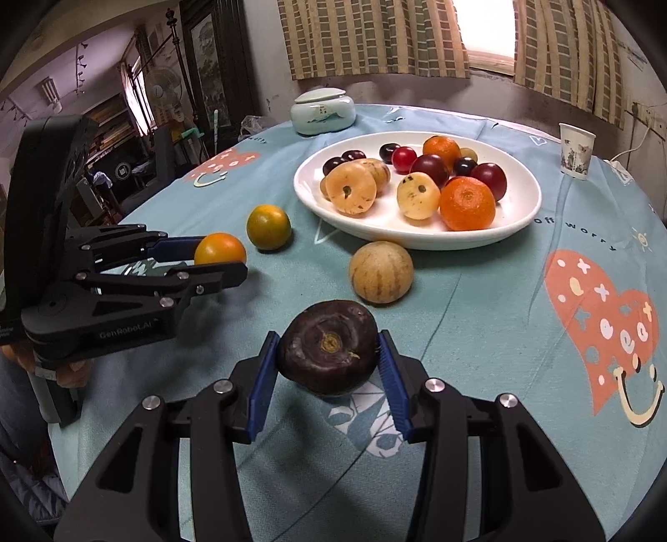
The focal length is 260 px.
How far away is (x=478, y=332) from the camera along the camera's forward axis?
13.3 centimetres

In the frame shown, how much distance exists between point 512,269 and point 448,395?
141 millimetres

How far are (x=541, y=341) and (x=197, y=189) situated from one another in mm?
461

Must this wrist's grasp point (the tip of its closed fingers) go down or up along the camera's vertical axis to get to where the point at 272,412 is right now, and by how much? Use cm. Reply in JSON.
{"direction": "down", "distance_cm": 4.0}

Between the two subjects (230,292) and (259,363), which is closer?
(259,363)

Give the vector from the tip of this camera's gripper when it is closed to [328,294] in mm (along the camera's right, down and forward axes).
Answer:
(-3, -21, 46)

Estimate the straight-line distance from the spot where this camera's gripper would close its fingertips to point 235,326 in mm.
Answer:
76

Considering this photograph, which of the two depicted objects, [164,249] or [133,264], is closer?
[164,249]

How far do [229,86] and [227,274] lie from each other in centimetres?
163.5

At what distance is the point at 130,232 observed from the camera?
143 mm

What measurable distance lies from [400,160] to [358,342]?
0.232 meters

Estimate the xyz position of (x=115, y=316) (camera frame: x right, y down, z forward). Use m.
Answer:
(-0.089, 0.018, 0.077)

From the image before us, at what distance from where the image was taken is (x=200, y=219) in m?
0.284

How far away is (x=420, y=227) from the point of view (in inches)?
7.87

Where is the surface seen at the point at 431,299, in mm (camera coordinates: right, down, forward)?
(65, 17, 156)

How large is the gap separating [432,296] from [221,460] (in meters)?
0.148

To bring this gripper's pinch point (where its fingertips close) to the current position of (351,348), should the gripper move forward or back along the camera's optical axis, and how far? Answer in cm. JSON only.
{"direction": "back", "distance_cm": 2.3}

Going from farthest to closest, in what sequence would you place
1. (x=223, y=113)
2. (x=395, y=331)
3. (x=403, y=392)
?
(x=223, y=113), (x=395, y=331), (x=403, y=392)

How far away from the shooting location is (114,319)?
0.247 feet

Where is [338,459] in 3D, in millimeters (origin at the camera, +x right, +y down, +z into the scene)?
(4, 91, 100)

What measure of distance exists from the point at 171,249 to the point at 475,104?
3.716ft

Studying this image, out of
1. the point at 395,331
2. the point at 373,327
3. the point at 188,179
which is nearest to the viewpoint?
the point at 373,327

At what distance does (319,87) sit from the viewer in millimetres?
1113

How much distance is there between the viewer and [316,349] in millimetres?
106

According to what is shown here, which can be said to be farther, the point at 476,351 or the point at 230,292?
the point at 230,292

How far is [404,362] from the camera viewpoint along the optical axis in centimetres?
9.0

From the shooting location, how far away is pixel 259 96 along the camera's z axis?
135.7 centimetres
